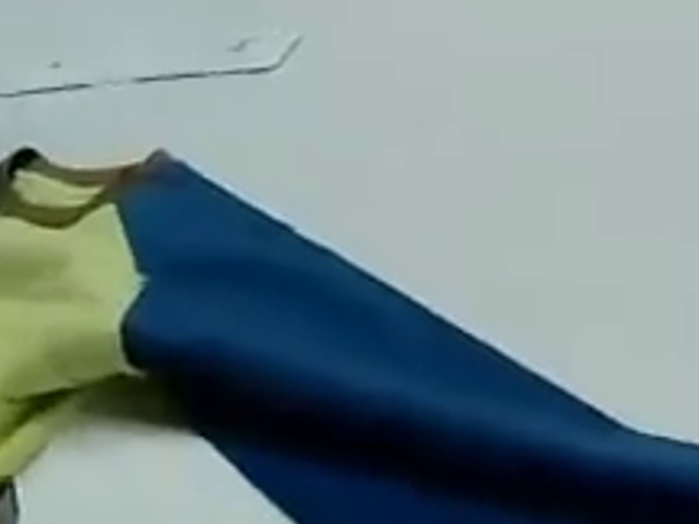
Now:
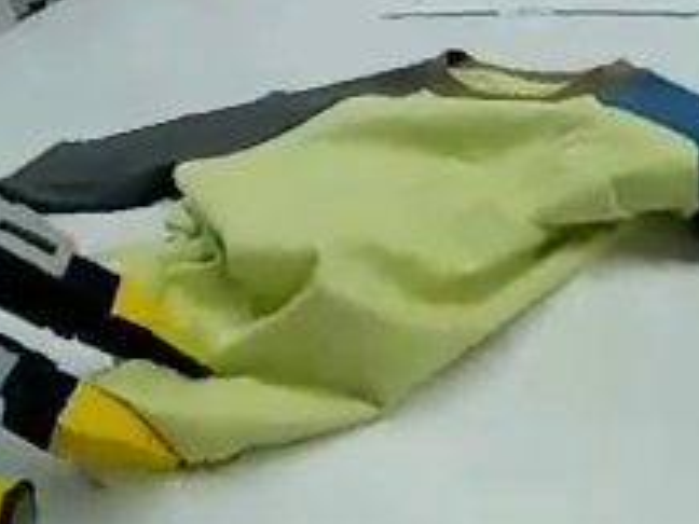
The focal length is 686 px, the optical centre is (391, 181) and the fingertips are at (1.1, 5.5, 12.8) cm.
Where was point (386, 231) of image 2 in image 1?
out of view
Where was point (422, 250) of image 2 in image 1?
out of view
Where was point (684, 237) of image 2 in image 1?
[147, 397]
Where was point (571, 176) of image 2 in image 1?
[26, 342]
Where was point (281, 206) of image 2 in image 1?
out of view
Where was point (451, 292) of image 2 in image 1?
out of view
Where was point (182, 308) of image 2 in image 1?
out of view
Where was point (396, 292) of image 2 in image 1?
out of view
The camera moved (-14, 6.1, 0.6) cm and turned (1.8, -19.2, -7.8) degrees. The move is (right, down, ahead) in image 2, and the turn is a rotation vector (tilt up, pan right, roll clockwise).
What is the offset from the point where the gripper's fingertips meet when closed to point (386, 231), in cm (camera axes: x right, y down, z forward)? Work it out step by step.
Same point in image 1: out of view, so can't triangulate
Estimated depth ≈ 25.8 cm
Right of the camera = (x - centre x) · depth / focal length = (386 - 391) · 25.8 / 686 = -0.2 cm
Down from the camera = (y - centre y) · depth / focal length = (231 - 181) · 25.8 / 686 = 1.9 cm
Offset = (right, down, depth) - fingertips = (-0.2, 1.9, 25.8) - (1.1, 5.5, 12.8) = (-1.3, -3.6, 13.0) cm
If I closed now, would that point be between the fingertips? no
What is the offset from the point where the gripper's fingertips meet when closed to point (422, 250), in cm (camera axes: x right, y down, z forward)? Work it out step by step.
Same point in image 1: out of view, so can't triangulate
Estimated depth ≈ 25.0 cm
Right of the camera = (x - centre x) · depth / focal length = (422 - 391) · 25.0 / 686 = 1.1 cm
Down from the camera = (y - centre y) · depth / focal length = (250 - 181) · 25.0 / 686 = 2.5 cm
Offset = (right, down, depth) - fingertips = (1.1, 2.5, 25.0) - (1.1, 5.5, 12.8) = (0.0, -3.0, 12.2) cm
If I closed now, would that point be between the fingertips? no
